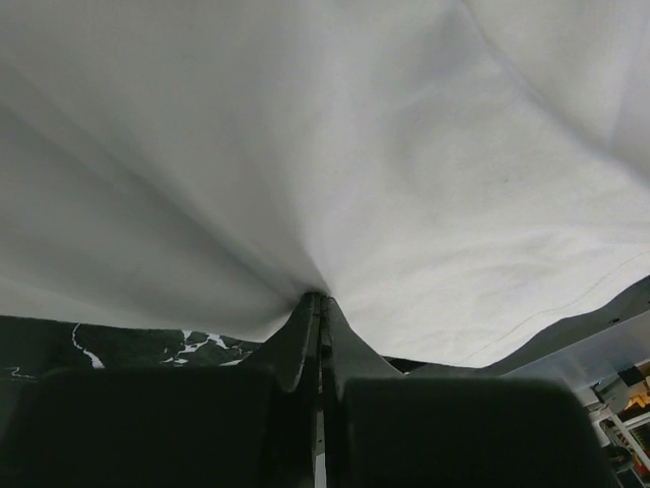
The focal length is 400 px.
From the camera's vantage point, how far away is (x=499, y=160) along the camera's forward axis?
0.122 m

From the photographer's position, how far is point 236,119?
0.086 meters

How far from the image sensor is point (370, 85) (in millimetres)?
91

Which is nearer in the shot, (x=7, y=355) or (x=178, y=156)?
(x=178, y=156)

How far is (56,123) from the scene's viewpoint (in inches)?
2.94

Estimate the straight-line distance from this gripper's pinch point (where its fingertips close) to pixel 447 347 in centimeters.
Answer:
8.8

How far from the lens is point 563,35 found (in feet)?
0.323

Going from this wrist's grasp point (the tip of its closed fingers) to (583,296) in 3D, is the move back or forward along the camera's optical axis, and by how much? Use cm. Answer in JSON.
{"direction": "forward", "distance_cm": 6.8}

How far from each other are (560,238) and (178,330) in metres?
0.155

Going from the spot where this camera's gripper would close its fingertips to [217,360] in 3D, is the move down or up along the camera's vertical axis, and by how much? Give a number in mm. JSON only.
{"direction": "down", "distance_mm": 27}

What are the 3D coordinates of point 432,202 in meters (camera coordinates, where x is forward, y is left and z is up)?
(0.126, -0.033, 0.014)

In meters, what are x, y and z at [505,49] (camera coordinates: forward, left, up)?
(0.096, -0.044, 0.049)

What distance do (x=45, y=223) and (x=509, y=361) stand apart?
0.334m

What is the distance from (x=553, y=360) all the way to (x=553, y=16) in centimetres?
36.9

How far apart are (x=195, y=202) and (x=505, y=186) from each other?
98 millimetres

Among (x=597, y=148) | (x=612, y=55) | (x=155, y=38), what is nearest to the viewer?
(x=155, y=38)

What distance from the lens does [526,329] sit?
22.0 centimetres

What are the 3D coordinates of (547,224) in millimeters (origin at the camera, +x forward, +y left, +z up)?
(154, -87, 9)

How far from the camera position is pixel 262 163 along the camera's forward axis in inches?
3.76

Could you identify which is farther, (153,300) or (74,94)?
(153,300)

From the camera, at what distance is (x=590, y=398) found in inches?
27.12

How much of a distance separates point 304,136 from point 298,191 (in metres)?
0.016

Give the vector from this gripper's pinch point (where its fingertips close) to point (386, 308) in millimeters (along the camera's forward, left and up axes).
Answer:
(9, -26, -5)

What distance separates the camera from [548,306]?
0.692 ft

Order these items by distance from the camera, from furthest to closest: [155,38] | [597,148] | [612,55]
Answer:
[597,148]
[612,55]
[155,38]

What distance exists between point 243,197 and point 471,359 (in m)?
0.176

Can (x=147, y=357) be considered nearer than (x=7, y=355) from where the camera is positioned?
No
